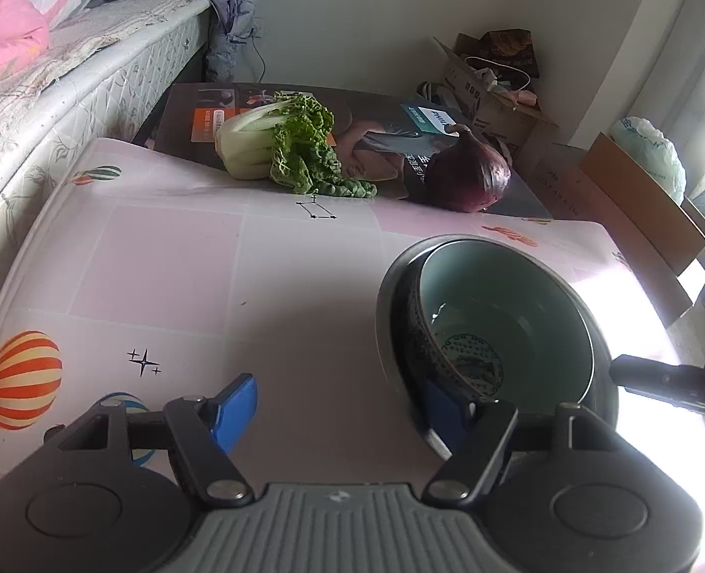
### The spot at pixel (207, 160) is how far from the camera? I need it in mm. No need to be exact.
375 millimeters

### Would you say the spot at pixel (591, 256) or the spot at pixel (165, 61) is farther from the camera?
the spot at pixel (165, 61)

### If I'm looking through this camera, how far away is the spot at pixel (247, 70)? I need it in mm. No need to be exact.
1393 millimeters

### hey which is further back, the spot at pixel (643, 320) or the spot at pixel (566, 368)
the spot at pixel (643, 320)

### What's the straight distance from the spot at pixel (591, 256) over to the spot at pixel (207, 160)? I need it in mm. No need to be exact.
451 millimeters

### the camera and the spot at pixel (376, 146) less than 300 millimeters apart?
nope

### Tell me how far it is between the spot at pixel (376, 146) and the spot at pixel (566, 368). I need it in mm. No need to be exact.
397 millimeters

